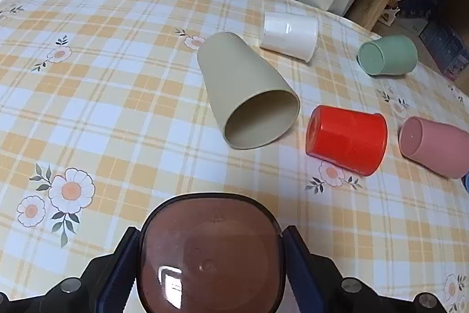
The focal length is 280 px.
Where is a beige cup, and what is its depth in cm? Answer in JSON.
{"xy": [248, 84], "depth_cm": 20.9}
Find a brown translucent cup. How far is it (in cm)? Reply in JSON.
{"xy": [211, 277], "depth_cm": 9.7}
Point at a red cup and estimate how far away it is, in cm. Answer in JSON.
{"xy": [344, 137], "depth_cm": 22.9}
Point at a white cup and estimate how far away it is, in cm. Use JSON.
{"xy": [292, 34], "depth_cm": 30.8}
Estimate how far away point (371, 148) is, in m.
0.22
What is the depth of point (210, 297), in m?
0.09
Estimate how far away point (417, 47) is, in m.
0.60
